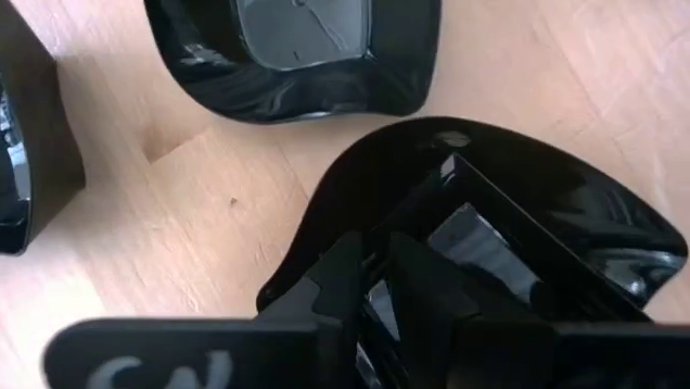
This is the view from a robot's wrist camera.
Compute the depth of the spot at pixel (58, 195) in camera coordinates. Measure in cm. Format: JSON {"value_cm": 11.6}
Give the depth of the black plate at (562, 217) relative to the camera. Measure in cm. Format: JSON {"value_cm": 10.3}
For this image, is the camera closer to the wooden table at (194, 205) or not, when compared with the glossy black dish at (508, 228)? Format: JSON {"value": false}
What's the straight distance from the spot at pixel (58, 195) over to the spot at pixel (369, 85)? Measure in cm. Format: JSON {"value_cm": 10.8}
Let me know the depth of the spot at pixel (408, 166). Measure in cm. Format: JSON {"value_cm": 10.8}
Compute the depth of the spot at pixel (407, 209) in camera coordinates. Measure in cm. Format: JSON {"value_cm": 10.6}
